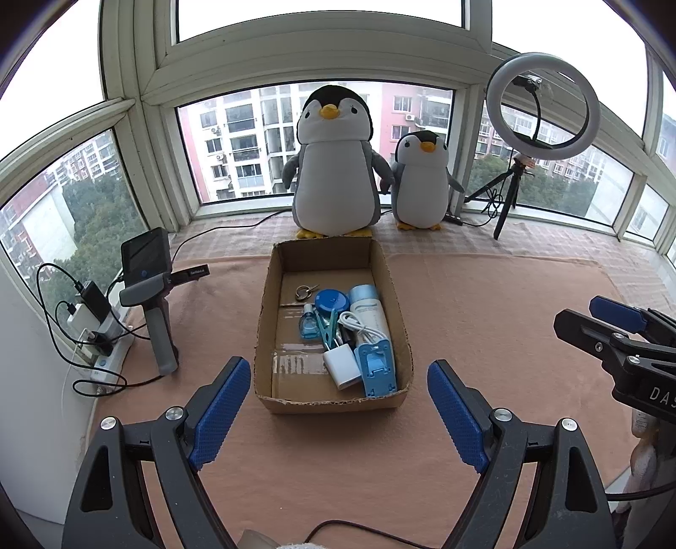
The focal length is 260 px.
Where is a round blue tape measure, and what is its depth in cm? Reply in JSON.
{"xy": [327, 300], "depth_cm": 38.2}
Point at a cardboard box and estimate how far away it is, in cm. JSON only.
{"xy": [292, 378], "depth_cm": 31.9}
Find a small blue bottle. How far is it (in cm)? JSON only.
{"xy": [308, 327], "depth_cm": 35.9}
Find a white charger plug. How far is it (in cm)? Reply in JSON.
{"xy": [341, 362], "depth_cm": 30.7}
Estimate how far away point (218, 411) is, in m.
0.078
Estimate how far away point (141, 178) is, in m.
0.439
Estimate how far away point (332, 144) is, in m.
0.413
